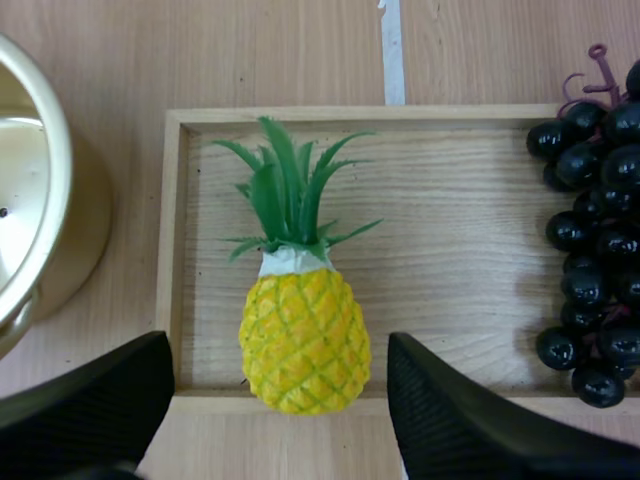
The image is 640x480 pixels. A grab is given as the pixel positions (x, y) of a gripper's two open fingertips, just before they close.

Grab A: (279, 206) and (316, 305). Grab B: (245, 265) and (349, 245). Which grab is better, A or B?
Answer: B

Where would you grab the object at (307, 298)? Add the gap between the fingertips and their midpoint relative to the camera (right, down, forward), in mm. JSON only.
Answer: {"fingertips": [[235, 282], [368, 272]], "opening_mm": 64, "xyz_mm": [-10, 16, 187]}

